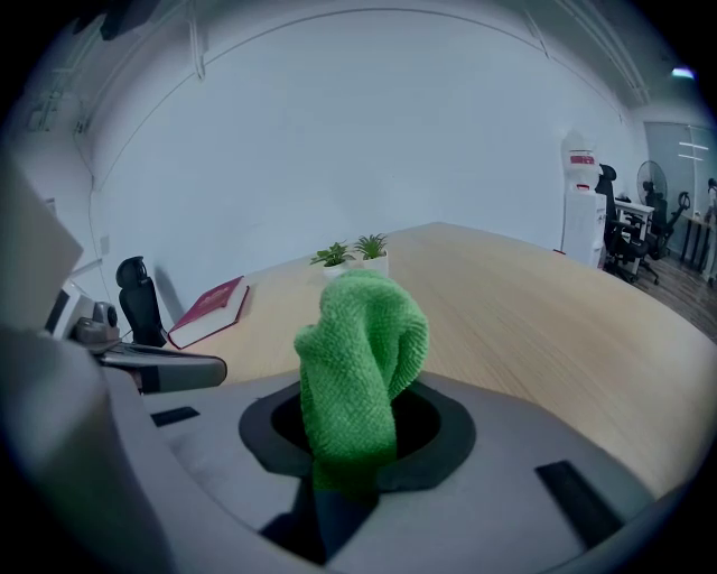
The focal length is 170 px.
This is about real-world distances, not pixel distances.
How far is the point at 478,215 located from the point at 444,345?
38.00 inches

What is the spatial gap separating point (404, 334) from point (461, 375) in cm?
10.9

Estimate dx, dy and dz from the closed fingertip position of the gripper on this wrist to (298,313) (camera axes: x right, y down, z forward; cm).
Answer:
(-10.9, 0.9, 19.7)

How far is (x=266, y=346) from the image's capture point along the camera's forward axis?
0.230m

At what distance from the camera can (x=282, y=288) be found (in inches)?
17.72

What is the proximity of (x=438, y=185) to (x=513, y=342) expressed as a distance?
0.851 meters

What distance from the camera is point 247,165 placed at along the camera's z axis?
661 mm

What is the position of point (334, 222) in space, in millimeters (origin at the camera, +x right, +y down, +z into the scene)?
(-128, -283, 801)

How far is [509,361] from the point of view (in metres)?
0.116

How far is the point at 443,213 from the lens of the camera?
79.9cm

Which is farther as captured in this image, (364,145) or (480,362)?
(364,145)

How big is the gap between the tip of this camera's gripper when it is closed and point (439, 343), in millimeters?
109

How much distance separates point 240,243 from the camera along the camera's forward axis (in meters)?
0.811

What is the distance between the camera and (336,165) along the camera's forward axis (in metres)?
0.699

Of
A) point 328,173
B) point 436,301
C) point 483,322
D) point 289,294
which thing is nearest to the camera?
point 483,322

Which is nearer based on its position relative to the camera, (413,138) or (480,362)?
(480,362)

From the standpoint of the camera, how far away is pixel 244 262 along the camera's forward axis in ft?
2.795

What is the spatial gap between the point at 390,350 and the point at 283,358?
190mm

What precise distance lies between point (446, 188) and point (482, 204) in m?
0.246

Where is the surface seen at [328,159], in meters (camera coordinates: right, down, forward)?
(-0.148, -0.562, 0.687)

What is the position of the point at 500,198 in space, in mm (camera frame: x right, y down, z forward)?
(811, -473, 765)

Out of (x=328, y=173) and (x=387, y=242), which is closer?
(x=387, y=242)

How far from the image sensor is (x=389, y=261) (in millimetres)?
427

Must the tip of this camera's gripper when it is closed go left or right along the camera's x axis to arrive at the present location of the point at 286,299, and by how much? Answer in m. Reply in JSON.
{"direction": "left", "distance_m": 0.166}

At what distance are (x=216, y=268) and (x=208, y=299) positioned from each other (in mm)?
646

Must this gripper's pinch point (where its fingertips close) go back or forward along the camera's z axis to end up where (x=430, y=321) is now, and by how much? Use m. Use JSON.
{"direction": "forward", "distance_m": 0.092}

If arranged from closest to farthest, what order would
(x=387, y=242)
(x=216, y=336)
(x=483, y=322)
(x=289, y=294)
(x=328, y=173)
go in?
(x=483, y=322) → (x=216, y=336) → (x=289, y=294) → (x=387, y=242) → (x=328, y=173)
